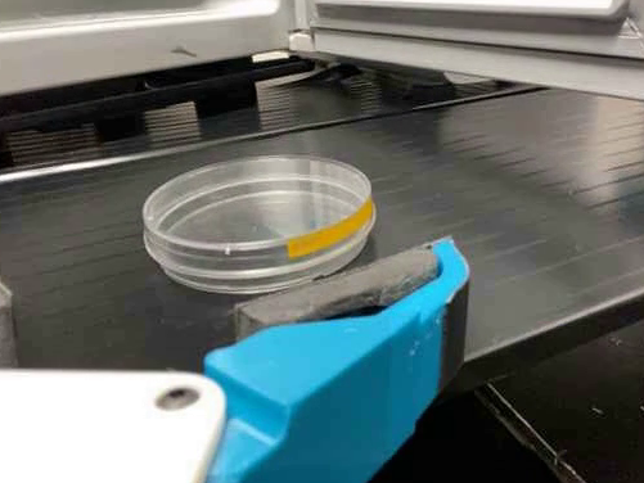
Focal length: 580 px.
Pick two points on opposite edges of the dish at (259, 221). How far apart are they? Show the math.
True size ≈ 8.8 cm
Opposite edges: (143, 235), (376, 215)
Size in the image = √((376 − 143)² + (235 − 215)²) = 234 px
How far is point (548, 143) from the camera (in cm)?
35.0
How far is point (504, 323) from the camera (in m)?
0.183
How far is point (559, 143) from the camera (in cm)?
34.9
